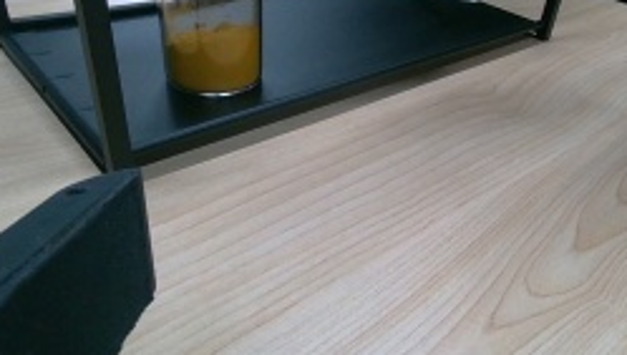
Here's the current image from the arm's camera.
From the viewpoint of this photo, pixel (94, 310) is 7.8 cm away.
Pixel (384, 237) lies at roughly 28.0 cm from the camera.
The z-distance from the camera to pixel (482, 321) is 23.8 cm.
